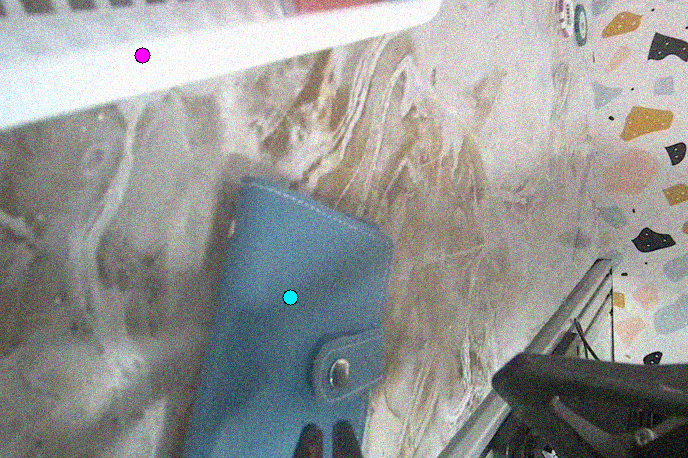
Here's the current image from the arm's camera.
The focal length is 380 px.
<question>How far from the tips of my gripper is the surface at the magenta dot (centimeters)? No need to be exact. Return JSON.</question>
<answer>{"answer_cm": 9}</answer>
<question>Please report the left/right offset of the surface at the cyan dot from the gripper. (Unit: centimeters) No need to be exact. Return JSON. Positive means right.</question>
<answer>{"right_cm": -1}</answer>
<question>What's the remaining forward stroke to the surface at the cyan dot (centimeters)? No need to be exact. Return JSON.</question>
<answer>{"answer_cm": 4}</answer>
